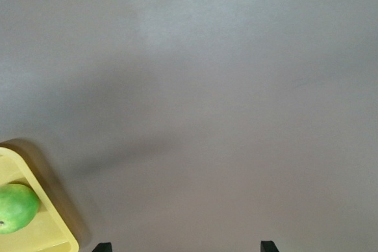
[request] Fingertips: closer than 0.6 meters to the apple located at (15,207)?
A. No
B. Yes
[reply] B
